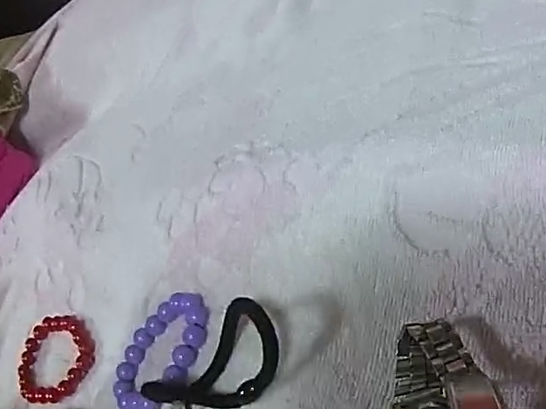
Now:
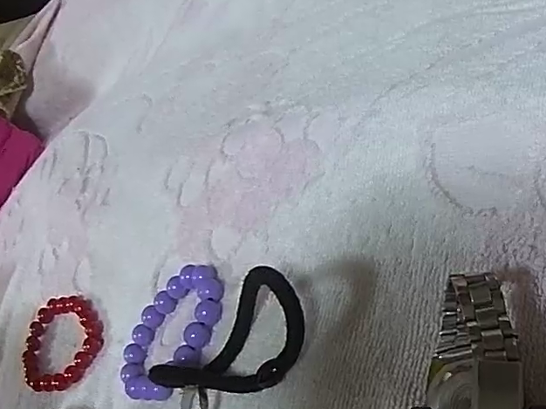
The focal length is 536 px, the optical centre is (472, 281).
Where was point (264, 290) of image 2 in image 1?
[244, 319]
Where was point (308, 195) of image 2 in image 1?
[286, 233]
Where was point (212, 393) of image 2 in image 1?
[197, 408]
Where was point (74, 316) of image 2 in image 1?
[68, 335]
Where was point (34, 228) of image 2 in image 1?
[30, 247]
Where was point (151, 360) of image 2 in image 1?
[142, 378]
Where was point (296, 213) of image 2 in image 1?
[275, 249]
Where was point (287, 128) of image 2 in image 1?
[270, 169]
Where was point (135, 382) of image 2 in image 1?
[126, 397]
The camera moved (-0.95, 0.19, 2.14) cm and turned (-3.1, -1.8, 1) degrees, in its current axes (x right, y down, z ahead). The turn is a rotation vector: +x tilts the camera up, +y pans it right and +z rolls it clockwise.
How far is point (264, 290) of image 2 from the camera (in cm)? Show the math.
Match in image 1: (244, 319)
Lens distortion: too large to triangulate
Depth by eye ~ 17.7 cm
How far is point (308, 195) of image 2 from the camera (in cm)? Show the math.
Match in image 1: (286, 233)
Lens distortion: too large to triangulate
Depth by eye ~ 18.9 cm
